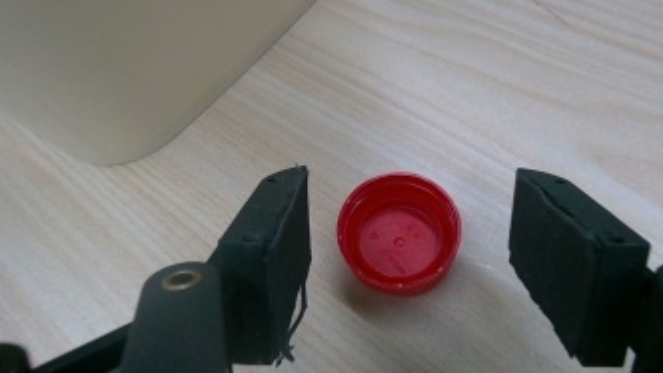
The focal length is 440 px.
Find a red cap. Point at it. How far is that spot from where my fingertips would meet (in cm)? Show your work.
Where the fingertips would meet: pixel (407, 196), depth ≈ 11.2 cm
Red cap: pixel (398, 216), depth ≈ 12.5 cm
Forward = object depth - fingertip depth = 12.5 - 11.2 = 1.3 cm
Right of the fingertips ≈ -0.1 cm
Down from the fingertips ≈ 0.6 cm
Distance = √(forward² + right² + down²) = √(1.3² + (-0.1)² + 0.6²) = 1.4 cm
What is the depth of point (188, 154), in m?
0.15
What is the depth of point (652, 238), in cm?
12.1
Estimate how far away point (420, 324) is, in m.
0.11
